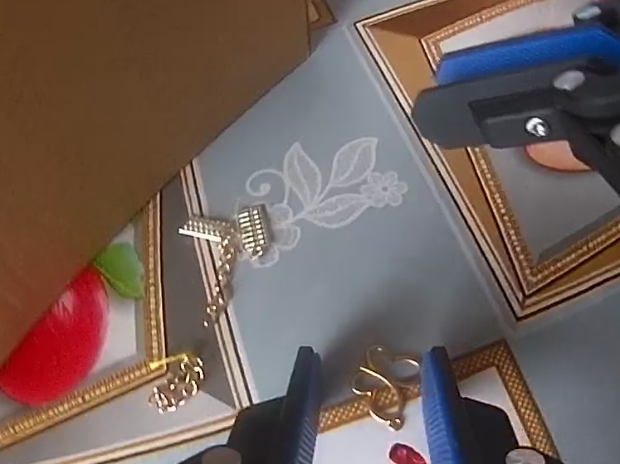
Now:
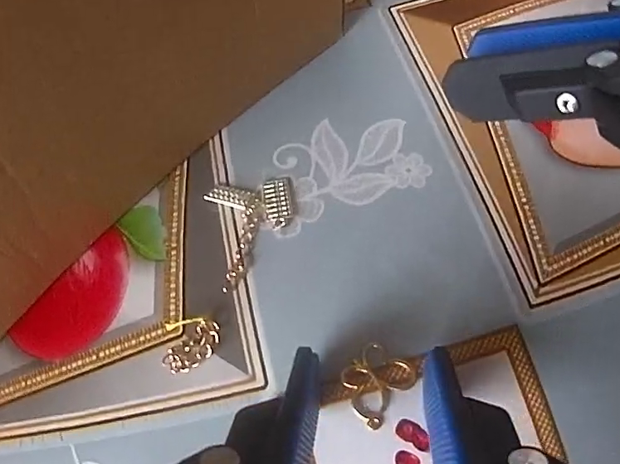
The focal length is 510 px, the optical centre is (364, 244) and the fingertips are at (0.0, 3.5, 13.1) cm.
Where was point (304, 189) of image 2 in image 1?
[279, 215]
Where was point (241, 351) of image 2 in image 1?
[227, 386]
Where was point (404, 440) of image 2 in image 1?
out of view
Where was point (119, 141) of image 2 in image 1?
[87, 179]
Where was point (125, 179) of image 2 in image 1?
[98, 217]
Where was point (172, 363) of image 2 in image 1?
[158, 402]
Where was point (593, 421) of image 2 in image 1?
[588, 430]
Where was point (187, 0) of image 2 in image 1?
[145, 30]
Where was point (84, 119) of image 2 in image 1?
[48, 160]
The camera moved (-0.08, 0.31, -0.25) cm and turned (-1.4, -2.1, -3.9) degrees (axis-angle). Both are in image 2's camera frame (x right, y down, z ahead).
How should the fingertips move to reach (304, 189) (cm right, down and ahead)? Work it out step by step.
Match in image 1: (279, 215)
Lens distortion: small
Without the rotation = (279, 215) rotated by (1.4, 2.1, 3.9) degrees = (301, 198)
Shift in y = 198 - 189 = 9 px, too small to triangulate
Depth ≈ 15.5 cm
Right of the camera = (x - centre x) * depth / focal length = (304 - 364) * 15.5 / 510 = -1.8 cm
Down from the camera = (y - centre y) * depth / focal length = (189 - 244) * 15.5 / 510 = -1.7 cm
From the fingertips = (right, down, depth) - fingertips = (-1.8, -1.7, 15.5) - (0.0, 3.5, 13.1) = (-1.8, -5.2, 2.4) cm
Between the fingers? no
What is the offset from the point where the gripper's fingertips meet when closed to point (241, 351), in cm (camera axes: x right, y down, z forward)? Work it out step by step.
Match in image 1: (227, 386)
Lens distortion: too large to triangulate
Depth ≈ 13.0 cm
Right of the camera = (x - centre x) * depth / focal length = (241 - 364) * 13.0 / 510 = -3.1 cm
Down from the camera = (y - centre y) * depth / focal length = (351 - 244) * 13.0 / 510 = 2.7 cm
From the fingertips = (right, down, depth) - fingertips = (-3.1, 2.7, 13.0) - (0.0, 3.5, 13.1) = (-3.1, -0.8, -0.1) cm
Between the fingers? maybe
